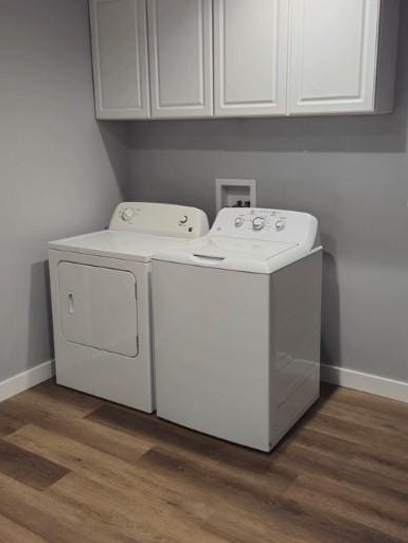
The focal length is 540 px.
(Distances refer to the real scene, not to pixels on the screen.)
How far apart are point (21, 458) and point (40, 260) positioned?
1.10 m

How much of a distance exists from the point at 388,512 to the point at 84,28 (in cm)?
295

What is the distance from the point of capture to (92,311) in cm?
283

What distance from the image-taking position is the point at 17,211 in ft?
9.51

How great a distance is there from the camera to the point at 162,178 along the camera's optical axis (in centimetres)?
347

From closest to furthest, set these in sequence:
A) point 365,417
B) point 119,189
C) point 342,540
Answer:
point 342,540
point 365,417
point 119,189

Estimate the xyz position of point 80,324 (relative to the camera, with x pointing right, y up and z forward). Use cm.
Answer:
(-67, -28, 291)

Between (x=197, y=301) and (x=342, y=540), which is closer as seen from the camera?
(x=342, y=540)

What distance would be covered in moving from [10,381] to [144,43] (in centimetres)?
203

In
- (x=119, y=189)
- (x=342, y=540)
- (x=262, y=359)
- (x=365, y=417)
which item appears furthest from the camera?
(x=119, y=189)

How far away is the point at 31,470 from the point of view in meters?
2.38

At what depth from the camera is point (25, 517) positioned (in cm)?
210

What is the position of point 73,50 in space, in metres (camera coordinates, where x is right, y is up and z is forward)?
(-0.76, 1.29, 3.09)

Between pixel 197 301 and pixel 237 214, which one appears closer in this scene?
pixel 197 301

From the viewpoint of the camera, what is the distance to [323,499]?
2156 millimetres

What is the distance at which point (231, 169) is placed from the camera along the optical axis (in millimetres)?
3165

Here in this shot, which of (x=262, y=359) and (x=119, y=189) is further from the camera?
(x=119, y=189)

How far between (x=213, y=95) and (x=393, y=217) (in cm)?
113

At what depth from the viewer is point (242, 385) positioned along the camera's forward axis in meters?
2.38

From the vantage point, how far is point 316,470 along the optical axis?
7.64 feet

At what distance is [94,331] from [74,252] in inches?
17.1

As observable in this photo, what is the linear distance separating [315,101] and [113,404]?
188 cm

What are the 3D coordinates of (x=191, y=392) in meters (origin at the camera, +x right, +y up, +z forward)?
(-0.06, -0.57, 2.55)
